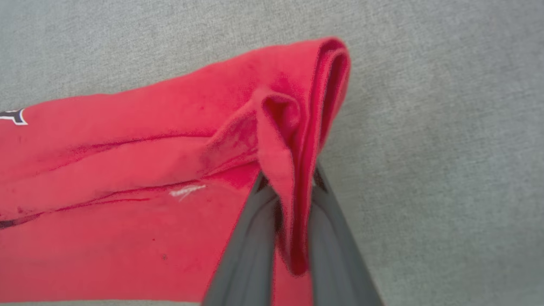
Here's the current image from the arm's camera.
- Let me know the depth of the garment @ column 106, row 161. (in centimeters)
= 16.1
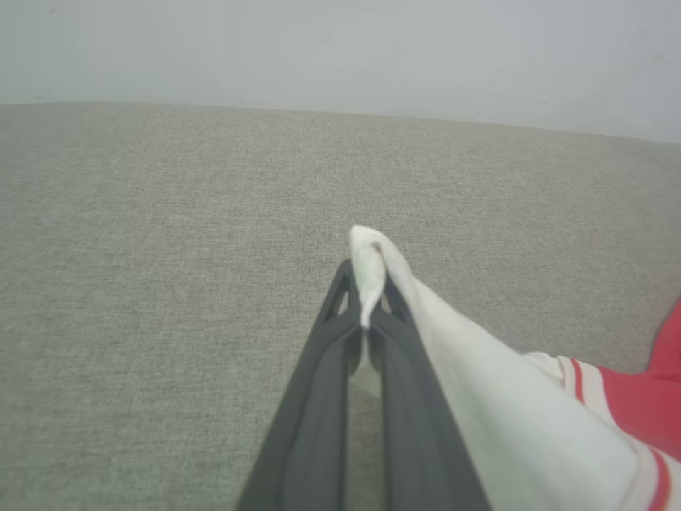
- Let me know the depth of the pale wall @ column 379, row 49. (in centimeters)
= 45.9
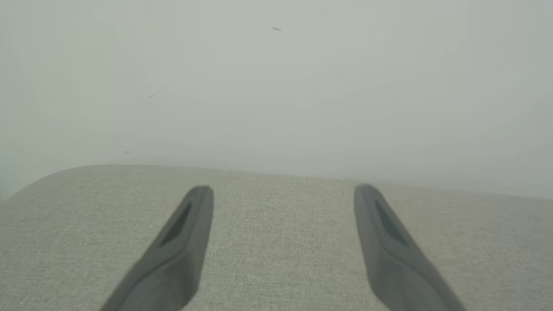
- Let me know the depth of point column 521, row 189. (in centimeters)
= 59.0
